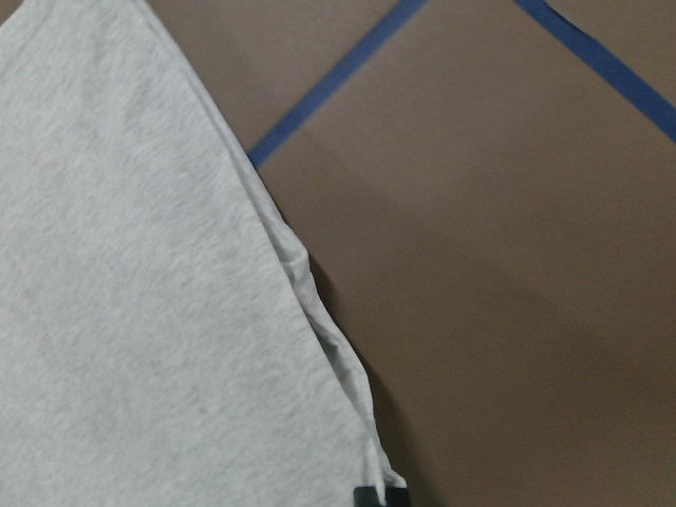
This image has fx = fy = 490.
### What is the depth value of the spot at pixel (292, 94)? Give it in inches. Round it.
The camera sees the spot at pixel (292, 94) at a depth of 9in.

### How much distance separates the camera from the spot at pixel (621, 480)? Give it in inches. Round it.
The spot at pixel (621, 480) lies at roughly 8in from the camera.

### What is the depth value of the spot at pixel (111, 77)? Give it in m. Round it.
The depth of the spot at pixel (111, 77) is 0.25m.

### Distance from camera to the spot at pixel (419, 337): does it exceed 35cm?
nope

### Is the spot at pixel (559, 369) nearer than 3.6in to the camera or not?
nope

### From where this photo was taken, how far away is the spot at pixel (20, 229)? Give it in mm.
The spot at pixel (20, 229) sits 264mm from the camera.

